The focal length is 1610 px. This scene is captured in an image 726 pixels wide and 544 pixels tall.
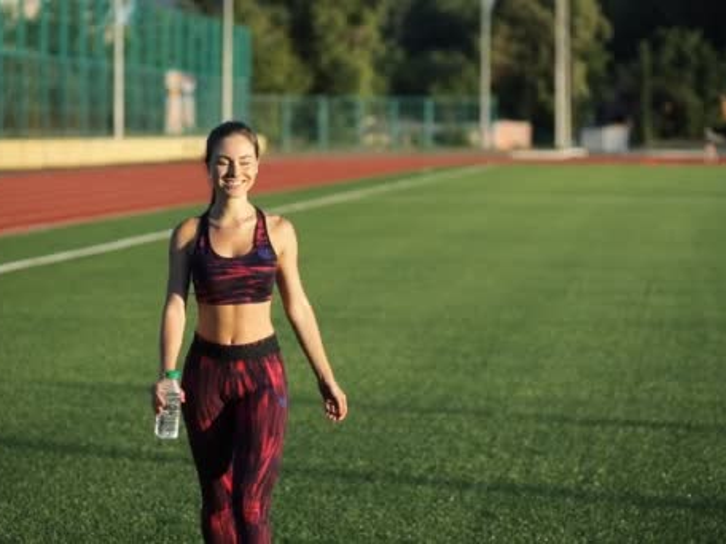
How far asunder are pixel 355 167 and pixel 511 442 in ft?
158

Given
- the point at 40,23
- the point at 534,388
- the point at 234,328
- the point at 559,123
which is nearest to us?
the point at 234,328

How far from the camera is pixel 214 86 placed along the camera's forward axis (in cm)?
6680

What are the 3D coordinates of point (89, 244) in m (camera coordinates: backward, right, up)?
(-21.29, -3.61, 0.37)

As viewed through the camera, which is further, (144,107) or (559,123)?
(559,123)

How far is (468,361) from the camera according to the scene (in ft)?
36.0

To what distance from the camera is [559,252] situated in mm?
20239

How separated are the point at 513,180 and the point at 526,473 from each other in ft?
123

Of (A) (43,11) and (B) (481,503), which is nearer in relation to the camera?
(B) (481,503)

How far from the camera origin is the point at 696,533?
6346 millimetres

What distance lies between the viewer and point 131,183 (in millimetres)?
39364

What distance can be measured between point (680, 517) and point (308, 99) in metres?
72.2

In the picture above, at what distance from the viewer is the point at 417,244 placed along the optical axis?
21611mm

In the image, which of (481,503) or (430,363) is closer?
(481,503)

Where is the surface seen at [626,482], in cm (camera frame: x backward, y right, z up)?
(-725, 119, -95)

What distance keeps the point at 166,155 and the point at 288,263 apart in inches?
2090

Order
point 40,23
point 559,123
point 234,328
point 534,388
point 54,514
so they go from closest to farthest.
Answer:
point 234,328 < point 54,514 < point 534,388 < point 40,23 < point 559,123

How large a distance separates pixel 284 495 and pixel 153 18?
184 ft

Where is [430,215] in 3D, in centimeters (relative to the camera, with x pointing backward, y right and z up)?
(-2780, 117, 98)

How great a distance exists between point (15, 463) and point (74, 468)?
300 mm

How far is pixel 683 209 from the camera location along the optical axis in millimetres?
29981

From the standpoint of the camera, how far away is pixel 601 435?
27.5 feet

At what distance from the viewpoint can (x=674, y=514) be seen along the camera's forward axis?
21.8 ft
